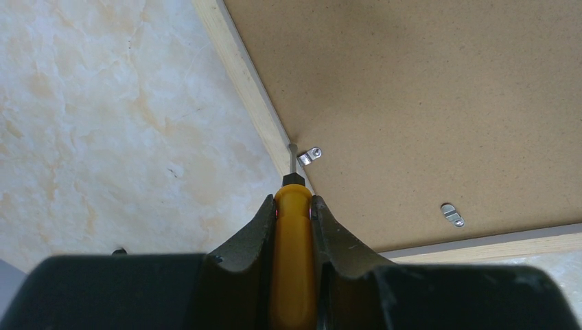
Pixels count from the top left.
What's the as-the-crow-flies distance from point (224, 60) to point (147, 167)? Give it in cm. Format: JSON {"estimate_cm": 14.1}
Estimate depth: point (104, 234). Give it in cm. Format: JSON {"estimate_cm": 33.1}
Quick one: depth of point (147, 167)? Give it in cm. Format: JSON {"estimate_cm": 26.7}
